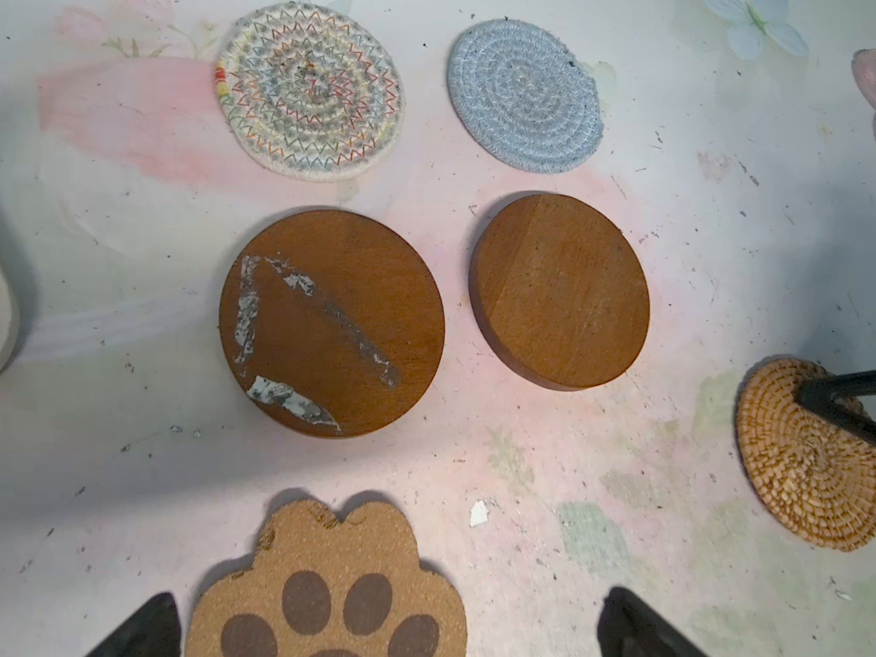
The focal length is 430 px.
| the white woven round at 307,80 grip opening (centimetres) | 10.2 |
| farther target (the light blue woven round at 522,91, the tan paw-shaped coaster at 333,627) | light blue woven round |
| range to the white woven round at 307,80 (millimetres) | 244 |
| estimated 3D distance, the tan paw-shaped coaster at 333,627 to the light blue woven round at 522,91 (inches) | 12.0 |
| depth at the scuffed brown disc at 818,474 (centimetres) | 26.3 |
